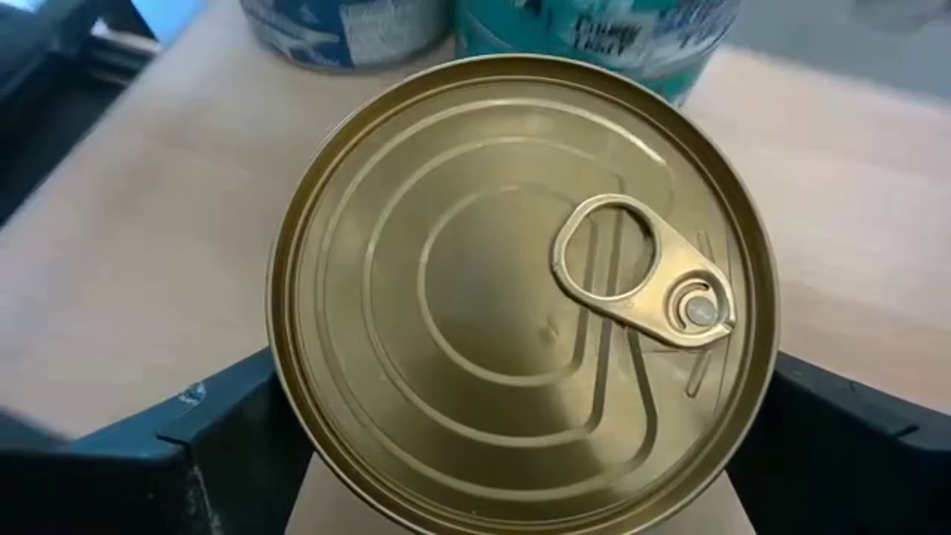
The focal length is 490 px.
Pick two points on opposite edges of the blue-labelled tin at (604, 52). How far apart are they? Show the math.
Real span ≈ 7.0 cm
Opposite edges: (458, 52), (712, 52)
Apparent span = 712 − 458 = 254 px
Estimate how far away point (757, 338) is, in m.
0.078
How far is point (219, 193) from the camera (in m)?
0.148
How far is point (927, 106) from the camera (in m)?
0.164
